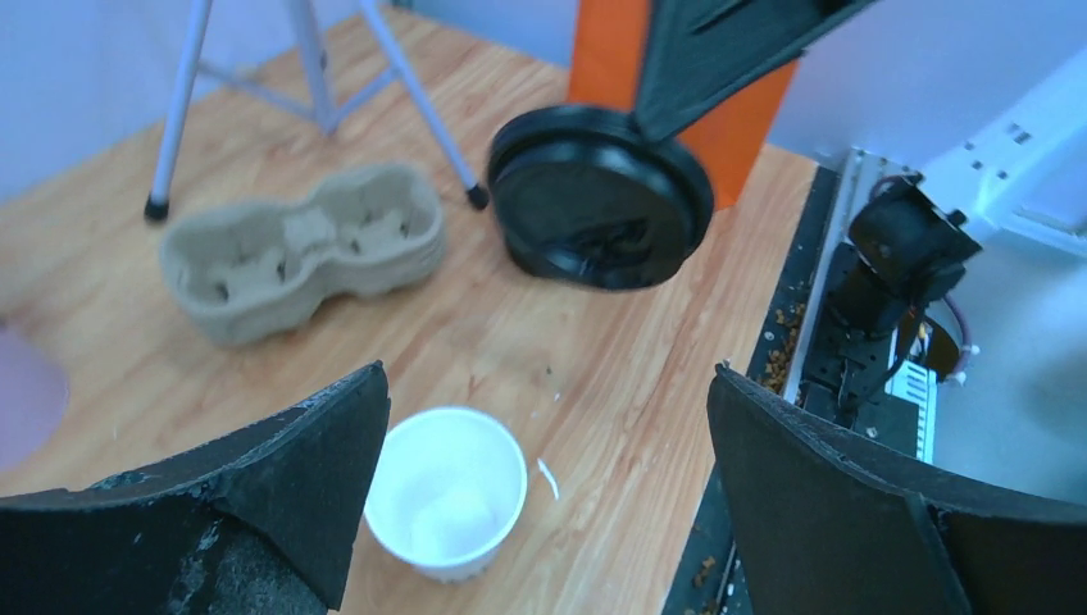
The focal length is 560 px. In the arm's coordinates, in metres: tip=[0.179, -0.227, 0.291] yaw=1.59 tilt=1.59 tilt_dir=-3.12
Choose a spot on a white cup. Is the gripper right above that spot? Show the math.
White cup: at (450, 474)
Going straight down, the gripper lands at: (522, 609)
Error right in the picture ≈ -0.053 m
Error up in the picture ≈ 0.073 m
Picture right, in the arm's axes = (cos(yaw), sin(yaw)) = (cos(1.59), sin(1.59)) = (-0.019, 1.000)
Picture up, in the arm's axes = (-sin(yaw), cos(yaw)) = (-1.000, -0.019)
Move = error right · picture right + error up · picture up = -0.053 · (-0.019, 1.000) + 0.073 · (-1.000, -0.019) = (-0.072, -0.054) m
New position = tip + move = (0.179, -0.227) + (-0.072, -0.054) = (0.107, -0.281) m
Distance to move = √((-0.072)² + (-0.054)²) = 0.090 m
Lined up (within 0.02 m)? 0.090 ≥ 0.02, so no
